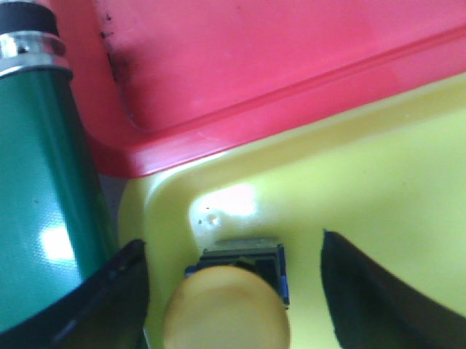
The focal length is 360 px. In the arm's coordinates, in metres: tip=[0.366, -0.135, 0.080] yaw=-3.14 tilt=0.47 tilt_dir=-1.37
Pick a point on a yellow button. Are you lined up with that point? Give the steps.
Yellow button: pixel (223, 308)
Spot straight below the gripper: (240, 264)
Gap right in the picture ≈ -0.003 m
Gap up in the picture ≈ -0.010 m
Picture right, in the arm's axes = (cos(yaw), sin(yaw)) = (cos(-3.14), sin(-3.14)) = (-1.000, -0.002)
Picture up, in the arm's axes = (-sin(yaw), cos(yaw)) = (0.002, -1.000)
Move = gap right × picture right + gap up × picture up = -0.003 × (-1.000, -0.002) + (-0.010) × (0.002, -1.000) = (0.003, 0.010) m
Target = tip + move = (0.366, -0.135) + (0.003, 0.010) = (0.369, -0.125) m
Distance to move = √(0.003² + 0.010²) = 0.010 m
Lined up (within 0.02 m)? 0.010 < 0.02, so yes
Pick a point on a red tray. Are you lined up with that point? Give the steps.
Red tray: pixel (214, 75)
Spot straight below the gripper: (240, 264)
Gap right in the picture ≈ -0.017 m
Gap up in the picture ≈ 0.085 m
Picture right, in the arm's axes = (cos(yaw), sin(yaw)) = (cos(-3.14), sin(-3.14)) = (-1.000, -0.002)
Picture up, in the arm's axes = (-sin(yaw), cos(yaw)) = (0.002, -1.000)
Move = gap right × picture right + gap up × picture up = -0.017 × (-1.000, -0.002) + 0.085 × (0.002, -1.000) = (0.017, -0.085) m
Target = tip + move = (0.366, -0.135) + (0.017, -0.085) = (0.383, -0.220) m
Distance to move = √(0.017² + (-0.085)²) = 0.087 m
Lined up (within 0.02 m)? 0.087 ≥ 0.02, so no
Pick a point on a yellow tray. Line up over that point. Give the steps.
Yellow tray: pixel (374, 174)
Spot straight below the gripper: (240, 264)
Gap right in the picture ≈ 0.061 m
Gap up in the picture ≈ 0.033 m
Picture right, in the arm's axes = (cos(yaw), sin(yaw)) = (cos(-3.14), sin(-3.14)) = (-1.000, -0.002)
Picture up, in the arm's axes = (-sin(yaw), cos(yaw)) = (0.002, -1.000)
Move = gap right × picture right + gap up × picture up = 0.061 × (-1.000, -0.002) + 0.033 × (0.002, -1.000) = (-0.061, -0.033) m
Target = tip + move = (0.366, -0.135) + (-0.061, -0.033) = (0.305, -0.168) m
Distance to move = √((-0.061)² + (-0.033)²) = 0.069 m
Lined up before moving (within 0.02 m)? 0.069 ≥ 0.02, so no
